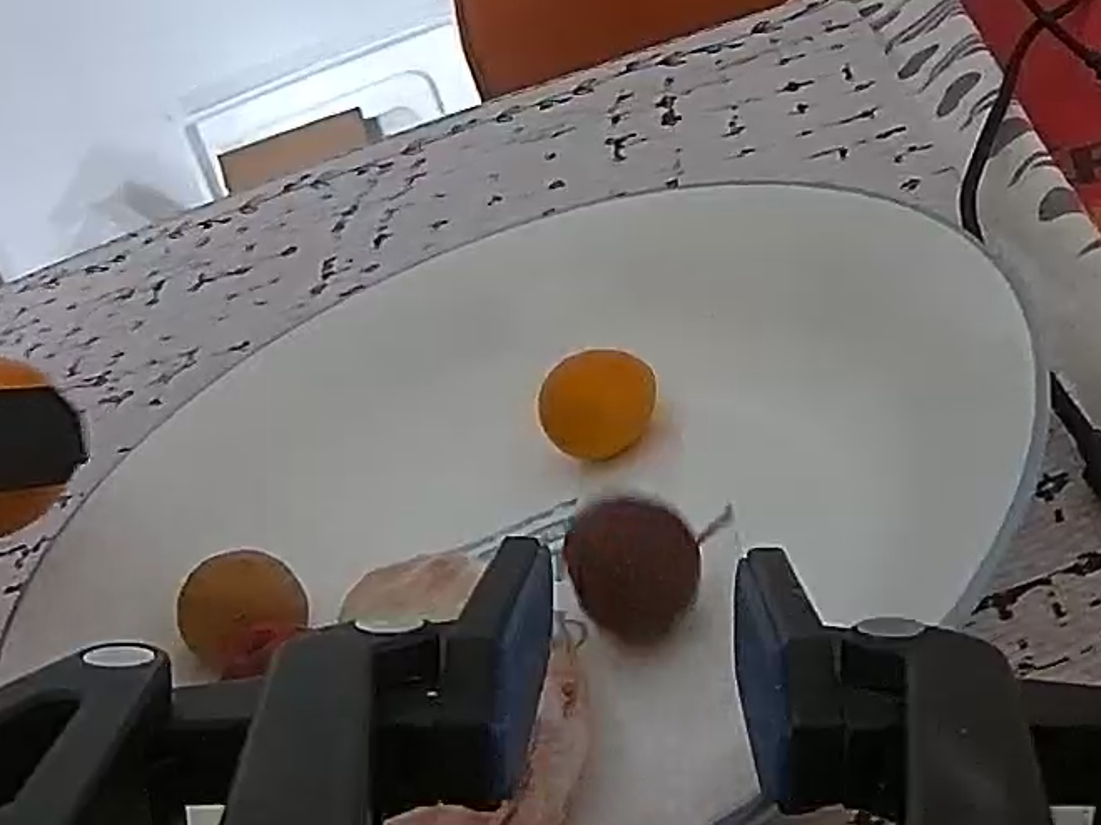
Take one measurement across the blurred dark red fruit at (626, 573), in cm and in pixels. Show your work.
Actual span ≈ 2.2 cm
Endpoints: (600, 627), (661, 506)
Span in pixels = √((661 − 600)² + (627 − 506)²) = 136 px
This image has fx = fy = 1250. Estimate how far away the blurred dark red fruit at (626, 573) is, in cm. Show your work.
Depth = focal length × actual span ÷ span in pixels = 1250 × 2.2 ÷ 136 = 20.2 cm
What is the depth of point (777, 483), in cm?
23.7
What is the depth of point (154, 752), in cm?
8.2
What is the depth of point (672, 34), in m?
0.747
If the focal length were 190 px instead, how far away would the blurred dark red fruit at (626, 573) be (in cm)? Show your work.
Depth = focal length × actual span ÷ span in pixels = 190 × 2.2 ÷ 136 = 3.1 cm
